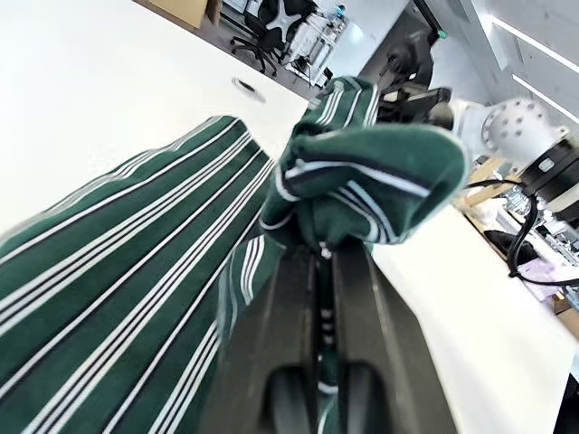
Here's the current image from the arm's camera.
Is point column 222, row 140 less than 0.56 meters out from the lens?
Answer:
yes
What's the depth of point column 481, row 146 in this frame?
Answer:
0.330 meters
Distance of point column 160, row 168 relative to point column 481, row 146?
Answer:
0.351 meters
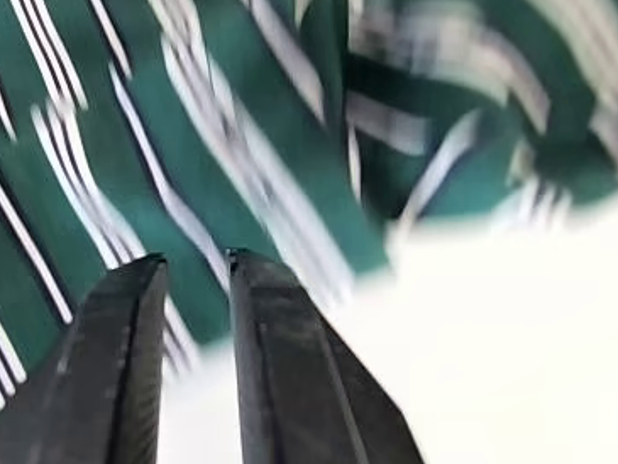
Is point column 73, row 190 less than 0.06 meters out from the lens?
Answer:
no
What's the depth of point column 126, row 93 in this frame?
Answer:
0.142 meters
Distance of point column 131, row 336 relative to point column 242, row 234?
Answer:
0.071 meters
